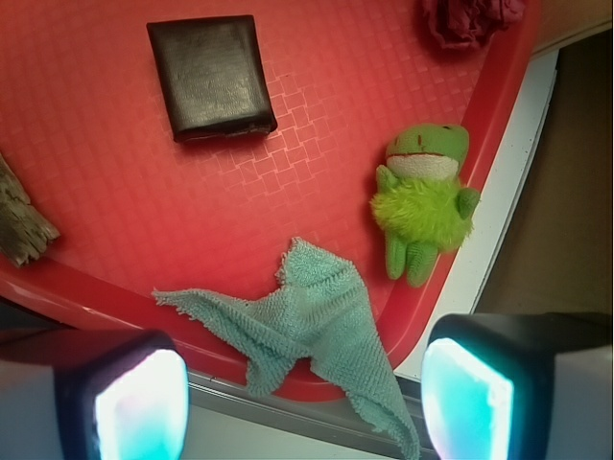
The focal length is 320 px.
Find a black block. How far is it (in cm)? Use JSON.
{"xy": [210, 77], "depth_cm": 12.5}
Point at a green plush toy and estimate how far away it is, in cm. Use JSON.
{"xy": [426, 196], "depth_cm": 14.8}
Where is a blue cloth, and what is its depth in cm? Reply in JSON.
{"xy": [312, 321], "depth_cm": 15.5}
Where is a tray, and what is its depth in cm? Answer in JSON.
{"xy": [116, 192], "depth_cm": 14.6}
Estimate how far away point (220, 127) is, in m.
0.128
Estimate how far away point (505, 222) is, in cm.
19.8
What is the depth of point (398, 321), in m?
0.168
